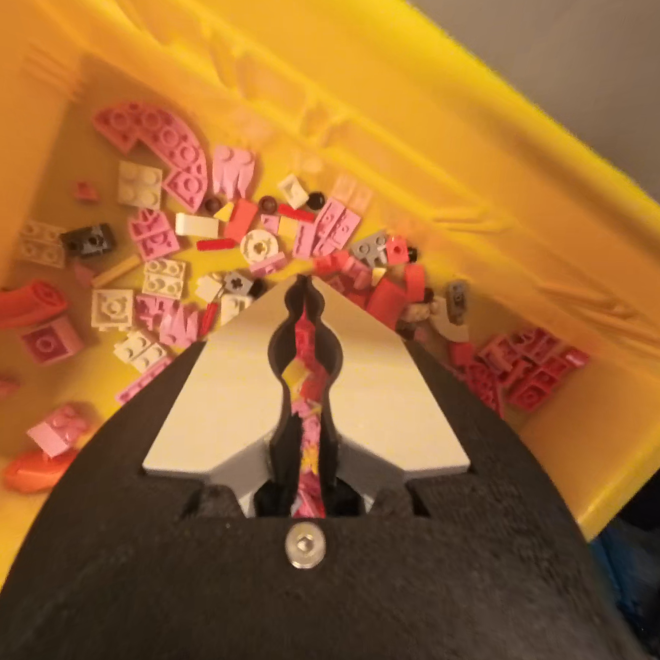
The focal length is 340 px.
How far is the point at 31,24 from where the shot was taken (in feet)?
0.292

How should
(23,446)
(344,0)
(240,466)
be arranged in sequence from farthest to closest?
(23,446) → (240,466) → (344,0)

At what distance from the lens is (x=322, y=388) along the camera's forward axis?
0.168 metres

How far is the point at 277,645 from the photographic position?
4.3 cm

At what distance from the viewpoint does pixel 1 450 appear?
155 mm

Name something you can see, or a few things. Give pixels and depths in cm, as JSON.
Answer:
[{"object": "yellow bin", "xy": [387, 93], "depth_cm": 5.8}, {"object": "bricks", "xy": [325, 224], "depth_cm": 14.5}]

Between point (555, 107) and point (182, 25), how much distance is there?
0.156m

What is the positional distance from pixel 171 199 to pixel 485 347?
0.162 meters

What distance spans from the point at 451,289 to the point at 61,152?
17.2 cm

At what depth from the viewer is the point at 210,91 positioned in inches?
3.70

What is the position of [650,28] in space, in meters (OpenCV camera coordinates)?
(0.134, -0.127, 0.145)

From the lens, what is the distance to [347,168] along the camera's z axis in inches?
3.96

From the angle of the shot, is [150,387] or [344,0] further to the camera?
[150,387]

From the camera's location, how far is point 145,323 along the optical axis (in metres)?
0.148

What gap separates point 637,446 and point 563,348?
5.1cm

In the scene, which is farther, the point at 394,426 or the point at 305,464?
the point at 305,464

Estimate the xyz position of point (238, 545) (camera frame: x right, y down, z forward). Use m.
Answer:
(-0.014, 0.031, 0.051)

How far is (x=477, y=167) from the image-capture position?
6.7 centimetres
